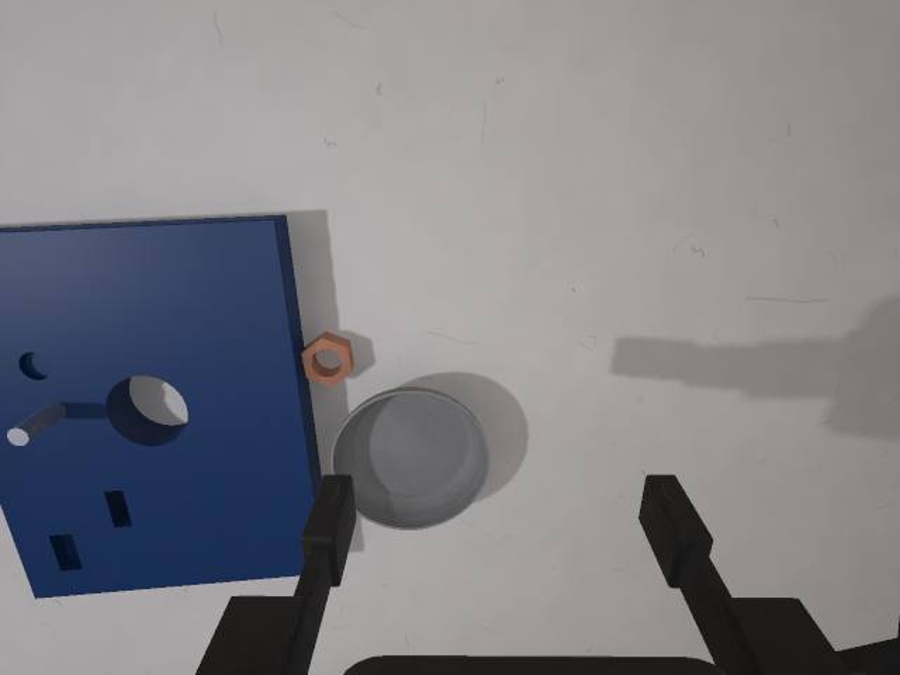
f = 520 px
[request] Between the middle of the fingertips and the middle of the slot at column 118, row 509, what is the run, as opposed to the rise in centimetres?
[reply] 16.0
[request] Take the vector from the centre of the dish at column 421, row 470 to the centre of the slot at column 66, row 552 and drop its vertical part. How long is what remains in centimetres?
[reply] 15.6
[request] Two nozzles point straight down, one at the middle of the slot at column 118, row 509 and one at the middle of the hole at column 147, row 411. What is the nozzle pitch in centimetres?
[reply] 5.0
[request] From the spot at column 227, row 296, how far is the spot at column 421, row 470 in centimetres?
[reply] 11.5
